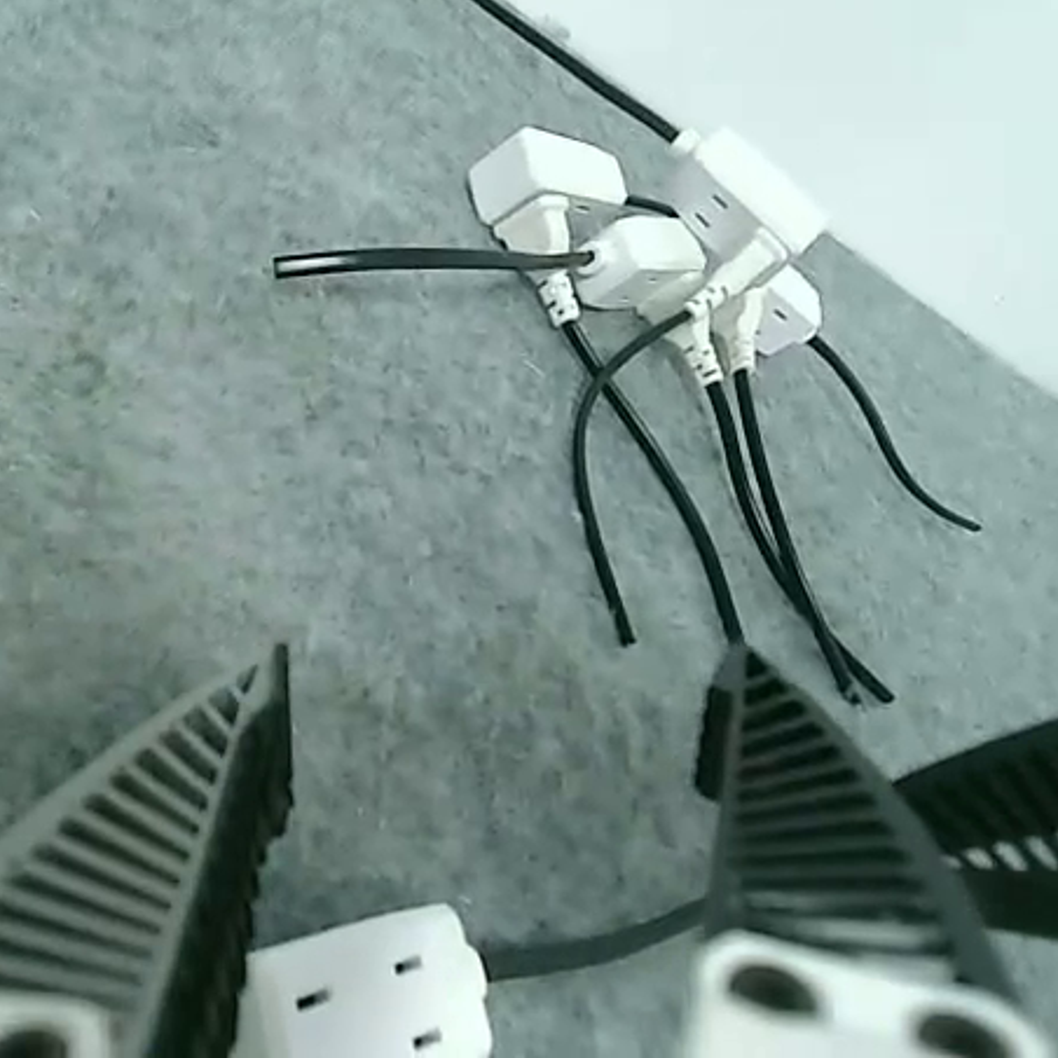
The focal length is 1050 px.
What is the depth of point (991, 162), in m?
0.524
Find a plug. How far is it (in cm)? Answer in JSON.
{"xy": [647, 268], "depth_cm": 35.1}
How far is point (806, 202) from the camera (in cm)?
35.5
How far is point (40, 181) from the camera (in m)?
0.242
